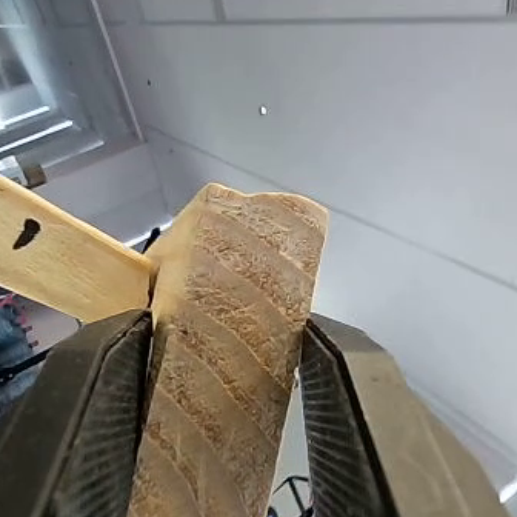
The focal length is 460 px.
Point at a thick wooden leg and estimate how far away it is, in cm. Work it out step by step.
Pixel: (239, 257)
Endpoints: (153, 396), (281, 423)
Apparent size = √((281 - 153)² + (423 - 396)²) = 131 px
Physical size ≈ 2.7 cm
Distance = focal length · physical size / apparent size = 460 · 2.7 / 131 = 9.5 cm
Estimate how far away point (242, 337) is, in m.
0.096
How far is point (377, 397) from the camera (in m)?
0.068
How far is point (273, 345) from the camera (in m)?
0.097
